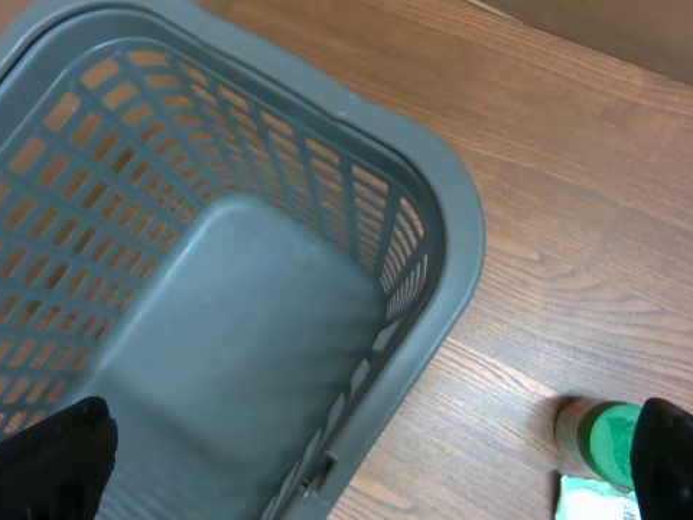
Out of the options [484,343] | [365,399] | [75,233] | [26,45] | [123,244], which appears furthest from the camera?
[484,343]

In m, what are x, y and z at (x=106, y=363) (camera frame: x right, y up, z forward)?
(-0.248, -0.107, 0.484)

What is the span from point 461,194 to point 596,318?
0.33 m

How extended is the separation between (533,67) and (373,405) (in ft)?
1.62

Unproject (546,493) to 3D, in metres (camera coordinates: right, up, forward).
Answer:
(0.191, -0.223, 0.442)

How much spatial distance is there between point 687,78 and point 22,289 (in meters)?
0.70

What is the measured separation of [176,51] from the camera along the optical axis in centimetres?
28.9

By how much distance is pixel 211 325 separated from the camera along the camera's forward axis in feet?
1.60

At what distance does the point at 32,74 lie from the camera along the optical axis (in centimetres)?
27.6

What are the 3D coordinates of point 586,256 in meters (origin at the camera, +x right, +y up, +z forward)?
(0.253, 0.004, 0.490)

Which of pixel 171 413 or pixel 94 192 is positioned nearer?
pixel 94 192

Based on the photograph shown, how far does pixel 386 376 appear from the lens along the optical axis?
211mm

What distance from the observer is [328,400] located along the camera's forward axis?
1.502 feet

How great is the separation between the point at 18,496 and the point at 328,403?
40.0cm

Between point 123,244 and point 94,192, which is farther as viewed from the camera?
point 123,244

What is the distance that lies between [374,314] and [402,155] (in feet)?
0.84

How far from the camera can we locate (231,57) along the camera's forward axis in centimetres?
26.1

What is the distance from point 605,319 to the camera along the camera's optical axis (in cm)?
47.3

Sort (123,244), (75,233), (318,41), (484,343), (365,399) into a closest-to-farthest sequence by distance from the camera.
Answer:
1. (365,399)
2. (75,233)
3. (123,244)
4. (484,343)
5. (318,41)

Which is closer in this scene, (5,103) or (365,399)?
(365,399)

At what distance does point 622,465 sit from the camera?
365mm

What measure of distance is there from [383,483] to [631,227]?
370 mm

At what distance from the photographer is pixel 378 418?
0.21 m
